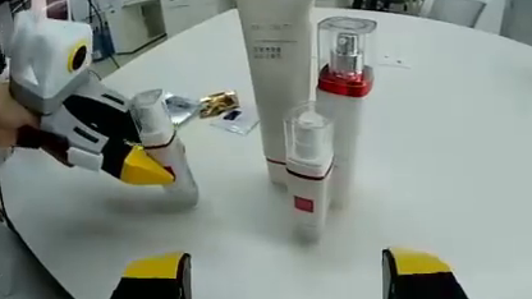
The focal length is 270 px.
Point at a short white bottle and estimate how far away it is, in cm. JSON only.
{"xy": [308, 129], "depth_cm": 16.3}
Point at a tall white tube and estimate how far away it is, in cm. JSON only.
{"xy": [274, 17], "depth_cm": 18.5}
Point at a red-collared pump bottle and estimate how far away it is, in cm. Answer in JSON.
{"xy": [345, 38], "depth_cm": 17.2}
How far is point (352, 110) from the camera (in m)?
0.190
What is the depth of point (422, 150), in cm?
31.3
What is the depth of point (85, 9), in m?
2.937
